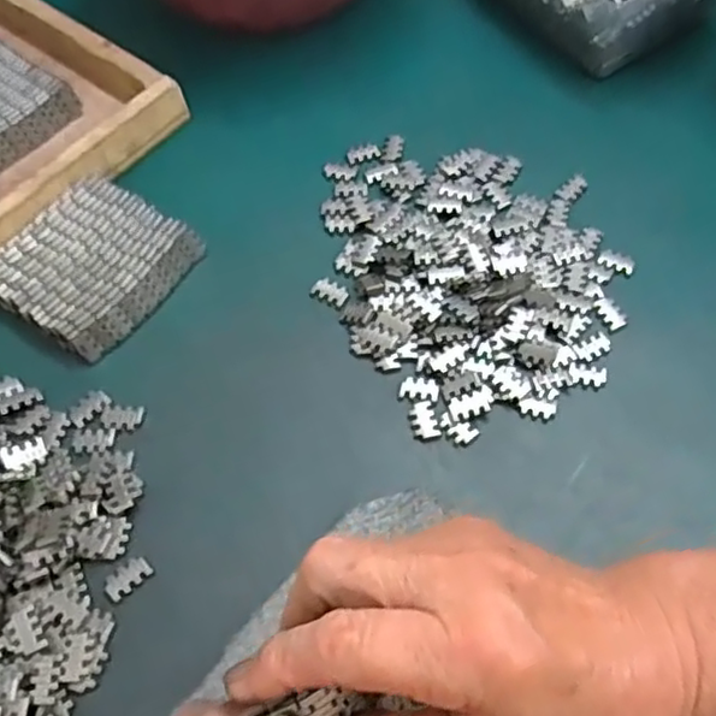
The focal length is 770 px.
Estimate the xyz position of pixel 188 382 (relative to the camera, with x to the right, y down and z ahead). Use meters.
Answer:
(-0.085, 0.013, 0.407)

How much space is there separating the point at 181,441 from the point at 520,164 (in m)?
0.250

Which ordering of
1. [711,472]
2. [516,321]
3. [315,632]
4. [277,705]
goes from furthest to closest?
[516,321] → [711,472] → [277,705] → [315,632]

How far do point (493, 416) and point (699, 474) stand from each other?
0.336 ft

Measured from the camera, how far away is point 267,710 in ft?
0.813

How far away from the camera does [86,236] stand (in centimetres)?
43.9

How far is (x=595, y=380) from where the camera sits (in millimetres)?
382

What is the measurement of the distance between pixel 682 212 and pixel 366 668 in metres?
0.331

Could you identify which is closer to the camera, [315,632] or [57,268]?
[315,632]

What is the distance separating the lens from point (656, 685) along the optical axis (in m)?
0.229

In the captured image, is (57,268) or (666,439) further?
(57,268)

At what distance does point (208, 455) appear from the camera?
1.261 ft

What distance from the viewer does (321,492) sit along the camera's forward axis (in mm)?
372

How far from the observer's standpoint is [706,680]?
232 millimetres

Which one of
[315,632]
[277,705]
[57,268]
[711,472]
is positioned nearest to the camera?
[315,632]

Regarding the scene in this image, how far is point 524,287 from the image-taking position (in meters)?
0.399

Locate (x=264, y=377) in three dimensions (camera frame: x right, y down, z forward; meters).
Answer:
(-0.047, 0.010, 0.405)

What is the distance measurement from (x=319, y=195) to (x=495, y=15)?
195 millimetres

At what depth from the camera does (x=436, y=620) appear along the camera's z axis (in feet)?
0.718

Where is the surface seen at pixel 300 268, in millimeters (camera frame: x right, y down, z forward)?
(-31, -49, 434)

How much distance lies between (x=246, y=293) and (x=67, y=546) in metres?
0.156

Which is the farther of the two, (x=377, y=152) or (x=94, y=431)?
(x=377, y=152)

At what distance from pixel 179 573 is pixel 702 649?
0.227m
